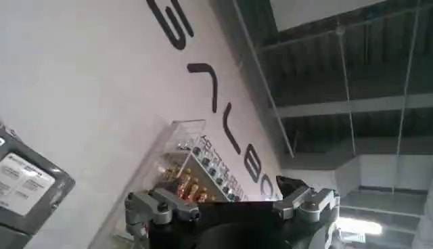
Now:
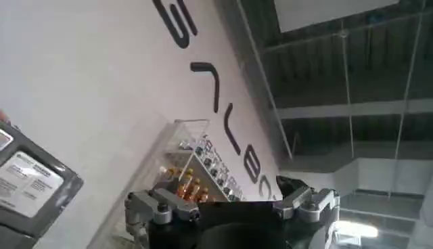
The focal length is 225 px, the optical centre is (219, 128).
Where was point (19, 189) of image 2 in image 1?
[11, 189]
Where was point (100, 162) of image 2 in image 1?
[99, 164]
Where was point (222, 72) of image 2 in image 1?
[220, 73]
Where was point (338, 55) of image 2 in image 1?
[336, 52]
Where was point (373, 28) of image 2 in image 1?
[370, 24]
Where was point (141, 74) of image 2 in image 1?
[139, 76]
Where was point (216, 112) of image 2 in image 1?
[214, 112]
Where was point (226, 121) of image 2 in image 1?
[225, 121]
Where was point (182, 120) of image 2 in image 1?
[180, 121]
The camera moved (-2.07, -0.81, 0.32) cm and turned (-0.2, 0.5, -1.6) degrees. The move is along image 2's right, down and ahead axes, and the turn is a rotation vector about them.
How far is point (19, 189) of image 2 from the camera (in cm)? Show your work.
In image 1: (11, 189)
Lens distortion: small
With the camera's turn undone = (11, 189) rotated by (0.2, -0.5, 1.6) degrees = (6, 183)
Parallax in x = 6 − 19 = -13 px
Pixels from centre = 6 − 219 = -213 px
Depth = (focal length × move right − pixels from centre × move ahead) / parallax = (225 × (-2.07) − (-213) × 0.32) / (-13) = (-465.75 − (-68.16)) / (-13) = -397.59 / (-13) = 30.6 cm
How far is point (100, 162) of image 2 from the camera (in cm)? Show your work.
In image 1: (99, 164)
Lens distortion: small
With the camera's turn undone = (99, 164) rotated by (0.2, -0.5, 1.6) degrees = (96, 160)
Parallax in x = 96 − 100 = -4 px, too small to triangulate
Depth ≈ 114.1 cm
